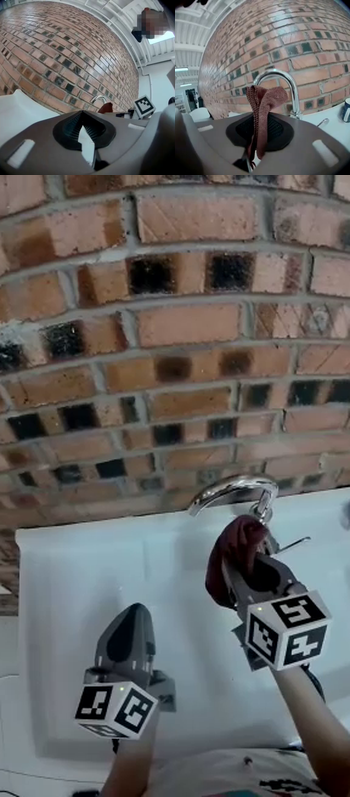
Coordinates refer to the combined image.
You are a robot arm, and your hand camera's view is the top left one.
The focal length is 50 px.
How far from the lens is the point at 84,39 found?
0.365 metres

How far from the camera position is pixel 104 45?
1.612 ft

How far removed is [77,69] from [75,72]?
2.4 cm

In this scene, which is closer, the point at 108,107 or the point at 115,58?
the point at 108,107

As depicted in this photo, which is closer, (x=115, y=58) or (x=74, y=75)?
(x=74, y=75)

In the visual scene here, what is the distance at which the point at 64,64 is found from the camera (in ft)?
0.942

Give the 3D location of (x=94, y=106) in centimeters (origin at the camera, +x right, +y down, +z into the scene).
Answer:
(5.9, 14.8, 39.3)

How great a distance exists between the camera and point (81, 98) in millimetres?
339

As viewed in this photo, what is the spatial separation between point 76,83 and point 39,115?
0.961 ft

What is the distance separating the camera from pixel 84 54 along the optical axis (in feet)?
1.177

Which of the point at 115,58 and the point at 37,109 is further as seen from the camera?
the point at 115,58

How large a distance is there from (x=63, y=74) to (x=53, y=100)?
0.169 metres

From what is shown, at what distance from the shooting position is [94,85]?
392mm

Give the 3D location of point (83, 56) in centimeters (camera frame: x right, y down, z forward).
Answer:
(-2.3, -23.5, 35.6)

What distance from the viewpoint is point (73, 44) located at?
31.6cm

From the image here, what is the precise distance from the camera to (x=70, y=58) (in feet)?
1.002

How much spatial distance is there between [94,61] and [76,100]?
0.337m

